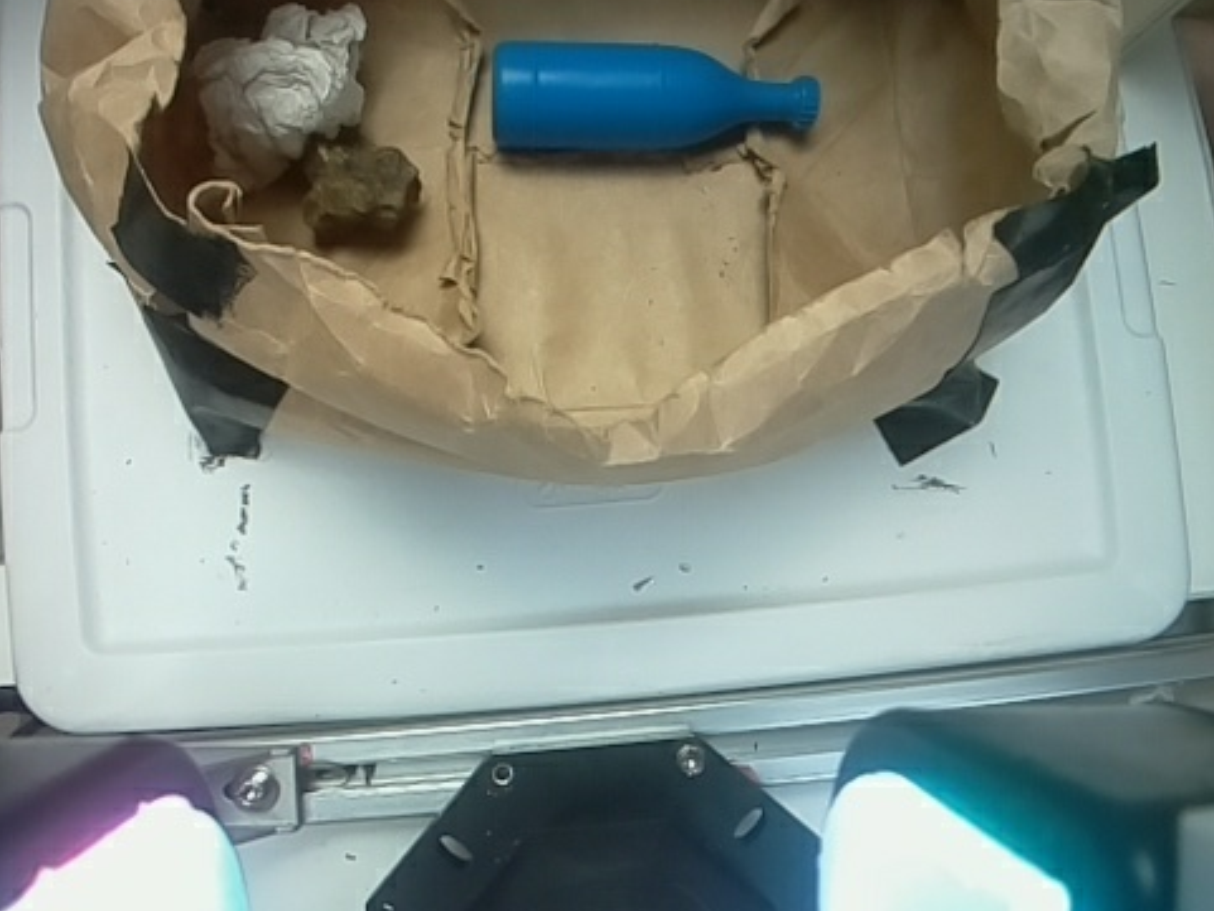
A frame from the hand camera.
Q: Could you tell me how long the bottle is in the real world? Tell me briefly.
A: Around 110 millimeters, longest side.
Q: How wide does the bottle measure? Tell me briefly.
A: Something like 35 millimeters.
